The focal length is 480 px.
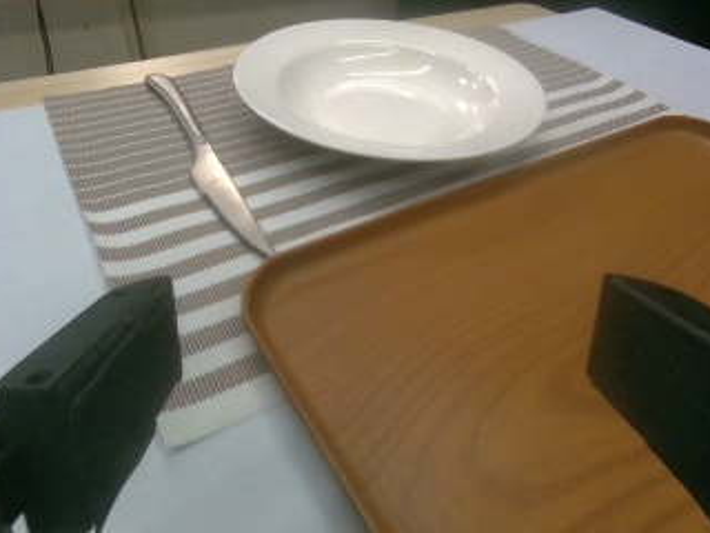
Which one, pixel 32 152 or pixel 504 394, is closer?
pixel 504 394

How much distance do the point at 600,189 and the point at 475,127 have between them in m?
0.087

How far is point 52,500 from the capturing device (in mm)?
60

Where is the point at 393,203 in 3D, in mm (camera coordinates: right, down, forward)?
(23, -37, 286)

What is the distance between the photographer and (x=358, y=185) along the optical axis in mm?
296

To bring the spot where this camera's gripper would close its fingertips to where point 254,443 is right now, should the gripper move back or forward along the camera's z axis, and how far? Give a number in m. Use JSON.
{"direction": "forward", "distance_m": 0.064}

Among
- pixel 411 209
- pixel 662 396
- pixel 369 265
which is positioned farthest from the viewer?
pixel 411 209

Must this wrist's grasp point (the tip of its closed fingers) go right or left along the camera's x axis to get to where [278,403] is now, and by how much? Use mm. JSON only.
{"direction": "left", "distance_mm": 36}

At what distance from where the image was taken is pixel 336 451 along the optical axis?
0.175 m

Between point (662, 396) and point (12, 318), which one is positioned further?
point (12, 318)

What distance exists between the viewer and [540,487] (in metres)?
0.173

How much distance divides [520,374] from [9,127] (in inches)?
13.51

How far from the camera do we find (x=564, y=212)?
0.947ft

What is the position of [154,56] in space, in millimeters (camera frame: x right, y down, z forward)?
(-560, -585, 1317)

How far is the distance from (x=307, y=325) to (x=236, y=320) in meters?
0.033

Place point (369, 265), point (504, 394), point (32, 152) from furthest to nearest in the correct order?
point (32, 152) → point (369, 265) → point (504, 394)

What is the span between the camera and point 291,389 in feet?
0.589

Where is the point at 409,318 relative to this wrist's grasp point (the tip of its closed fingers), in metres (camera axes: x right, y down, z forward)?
(0.019, 0.016, 0.107)

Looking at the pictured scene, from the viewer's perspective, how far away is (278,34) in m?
0.366

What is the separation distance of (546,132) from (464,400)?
25.0 cm

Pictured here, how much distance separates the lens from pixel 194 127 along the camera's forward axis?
316 millimetres

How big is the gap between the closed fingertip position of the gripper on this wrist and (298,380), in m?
0.092

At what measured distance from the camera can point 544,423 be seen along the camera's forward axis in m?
0.191

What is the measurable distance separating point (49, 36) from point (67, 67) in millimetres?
76

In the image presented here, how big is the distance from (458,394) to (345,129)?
0.203 m

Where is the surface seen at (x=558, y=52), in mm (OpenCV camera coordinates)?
(203, -214, 486)

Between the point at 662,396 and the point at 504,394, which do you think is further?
the point at 504,394
